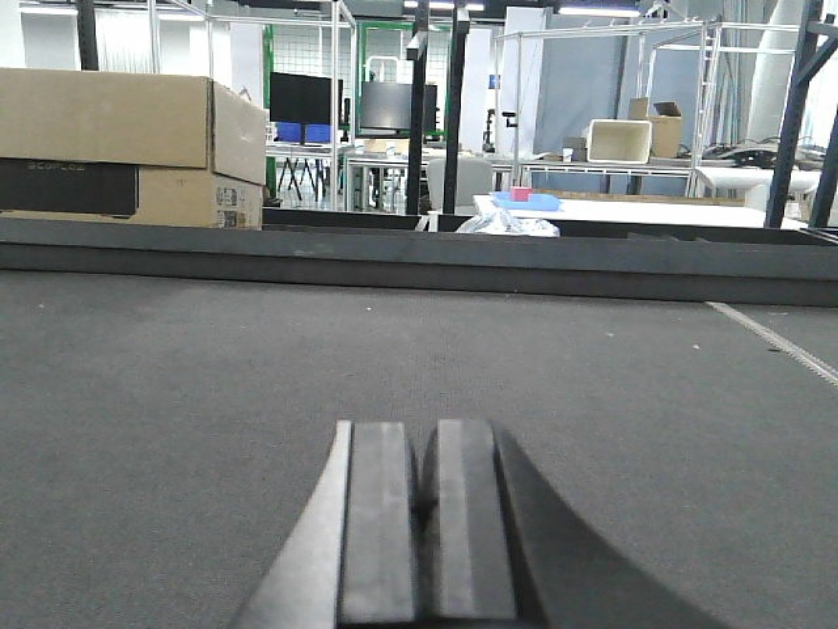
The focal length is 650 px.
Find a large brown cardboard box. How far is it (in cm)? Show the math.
Position in the image: (121, 147)
Opposite edges: (127, 220), (134, 75)
Size in pixels = sqrt((134 - 127)**2 + (220 - 75)**2) = 145 px
Real size ~ 20.4 cm
Depth = focal length * real size / size in pixels = 650 * 20.4 / 145 = 91.4 cm
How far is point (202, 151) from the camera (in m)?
0.923
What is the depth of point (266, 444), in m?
0.484
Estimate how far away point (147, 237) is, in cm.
92.5
